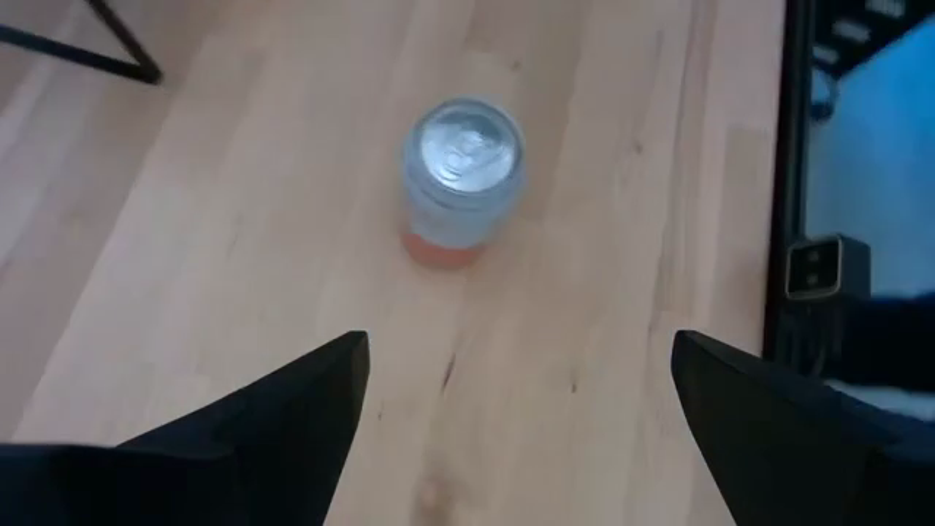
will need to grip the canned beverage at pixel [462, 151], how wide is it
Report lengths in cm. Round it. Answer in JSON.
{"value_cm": 6}
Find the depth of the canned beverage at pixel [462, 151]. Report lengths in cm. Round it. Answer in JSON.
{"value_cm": 23}
